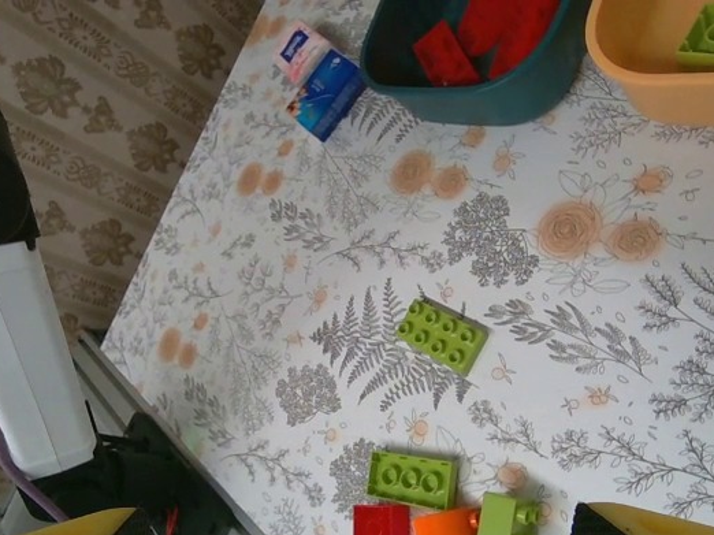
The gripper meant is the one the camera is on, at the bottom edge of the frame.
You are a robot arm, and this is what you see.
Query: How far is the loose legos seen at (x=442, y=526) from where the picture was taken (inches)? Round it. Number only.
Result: 13
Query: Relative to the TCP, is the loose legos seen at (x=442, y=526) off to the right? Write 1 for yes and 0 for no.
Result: 1
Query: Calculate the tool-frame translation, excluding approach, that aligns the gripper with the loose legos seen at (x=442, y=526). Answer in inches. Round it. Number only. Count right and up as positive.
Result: (2, -7)
